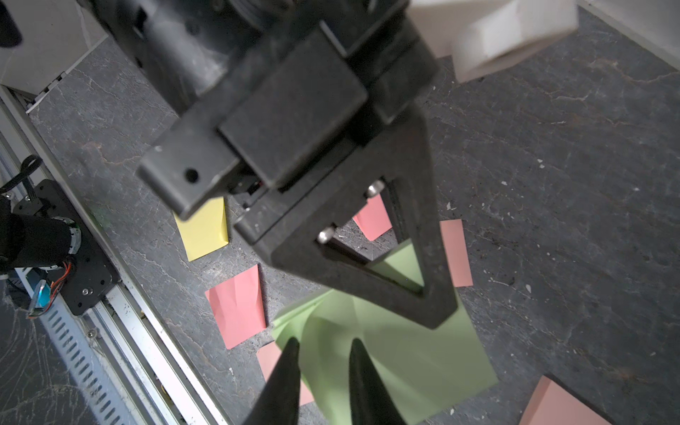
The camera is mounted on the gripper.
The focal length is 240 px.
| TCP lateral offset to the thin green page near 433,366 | right 4.6 centimeters |
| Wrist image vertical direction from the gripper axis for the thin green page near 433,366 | down |
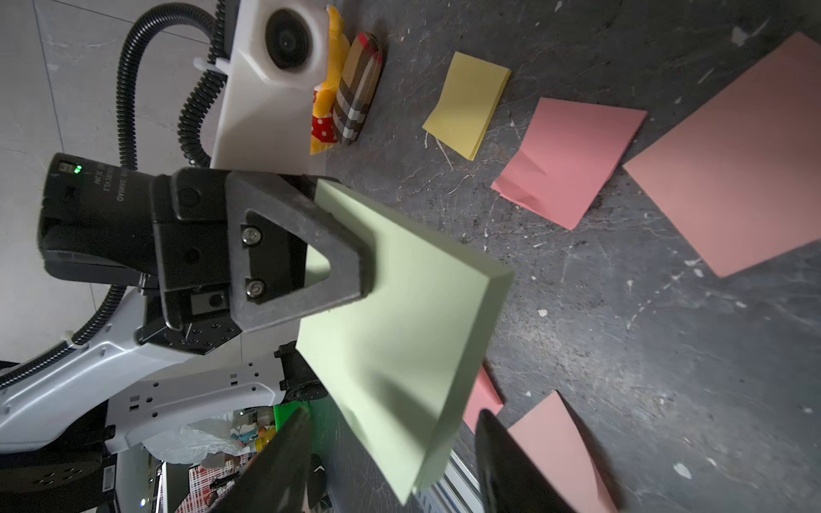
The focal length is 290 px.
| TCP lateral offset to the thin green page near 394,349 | left 0.1 centimeters |
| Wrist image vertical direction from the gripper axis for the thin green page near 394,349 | up |
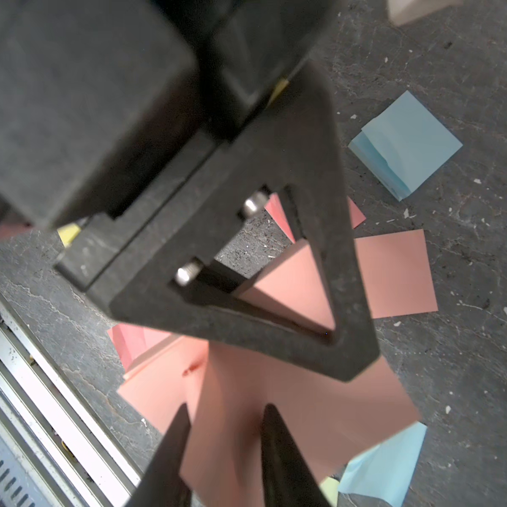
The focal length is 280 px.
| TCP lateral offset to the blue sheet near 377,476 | right 13.8 centimeters |
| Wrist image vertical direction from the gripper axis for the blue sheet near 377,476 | down |
